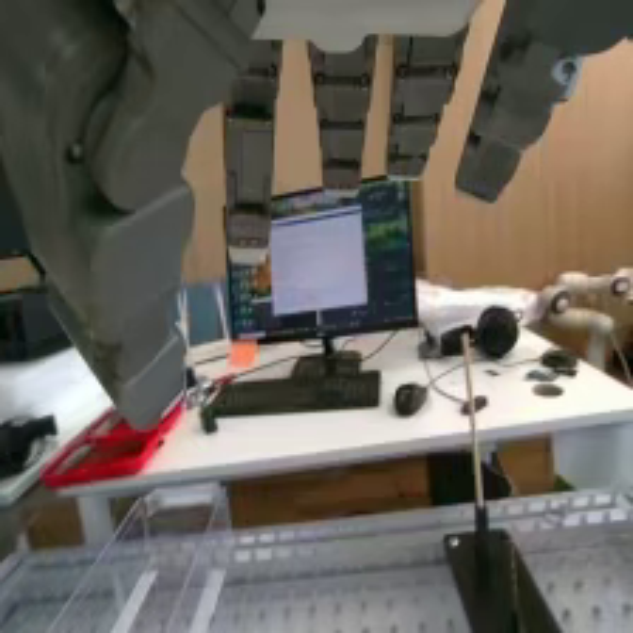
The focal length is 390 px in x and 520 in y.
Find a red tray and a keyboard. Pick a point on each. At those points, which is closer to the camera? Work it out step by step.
Red tray: at (108, 450), depth ≈ 85.9 cm
Keyboard: at (360, 391), depth ≈ 94.5 cm
Compare the depths: 85.9 < 94.5
Answer: red tray
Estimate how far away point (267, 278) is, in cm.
113.9
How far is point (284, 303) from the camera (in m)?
1.132
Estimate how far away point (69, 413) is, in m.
1.114
